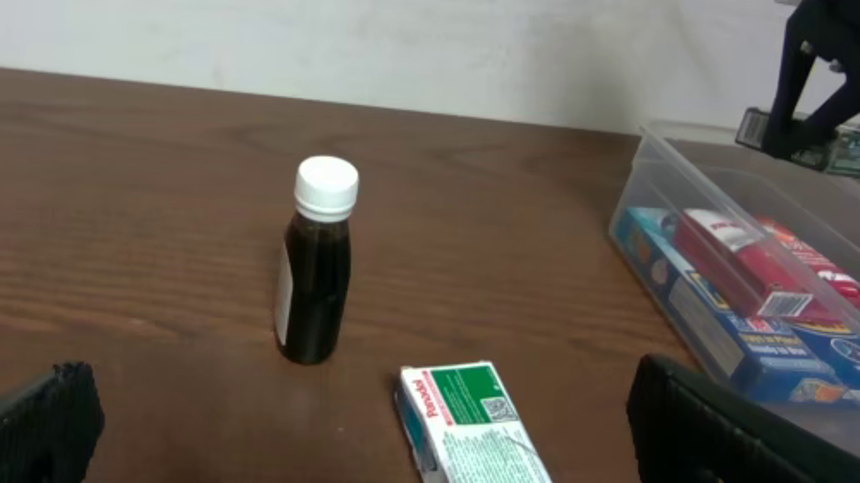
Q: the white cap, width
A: The real-world width of the white cap is close to 2.8cm.
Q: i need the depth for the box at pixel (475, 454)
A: In camera coordinates, the box at pixel (475, 454) has a depth of 24.2cm.
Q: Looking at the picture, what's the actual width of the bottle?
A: To grasp the bottle, the gripper must open about 3.4cm.
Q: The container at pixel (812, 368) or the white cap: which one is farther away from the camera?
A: Between the container at pixel (812, 368) and the white cap, the one lying at greater depth is the container.
